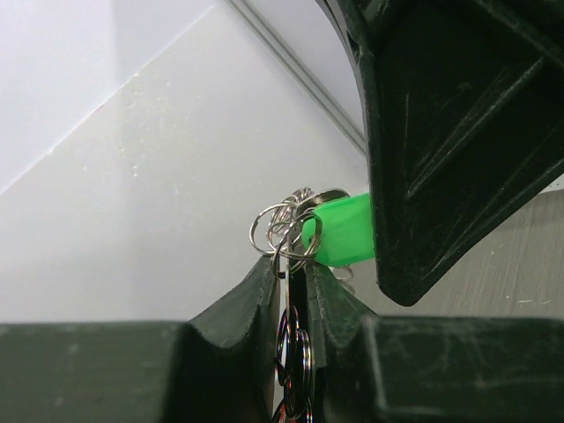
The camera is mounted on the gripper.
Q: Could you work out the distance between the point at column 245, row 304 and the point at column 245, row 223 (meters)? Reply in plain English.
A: ~0.722 metres
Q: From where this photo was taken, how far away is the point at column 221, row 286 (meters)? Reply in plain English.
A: Roughly 0.762 metres.
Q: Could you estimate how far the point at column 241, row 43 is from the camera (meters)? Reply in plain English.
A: I'd say 0.855 metres.
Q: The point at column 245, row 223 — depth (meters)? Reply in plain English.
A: That's 0.809 metres.
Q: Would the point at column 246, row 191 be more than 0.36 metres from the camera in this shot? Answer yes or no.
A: yes
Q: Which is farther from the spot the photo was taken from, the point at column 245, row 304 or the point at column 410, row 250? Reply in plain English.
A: The point at column 410, row 250 sits farther back.
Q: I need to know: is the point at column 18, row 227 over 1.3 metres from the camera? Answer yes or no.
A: no
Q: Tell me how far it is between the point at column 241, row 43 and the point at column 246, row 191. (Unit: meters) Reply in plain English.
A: roughly 0.335 metres
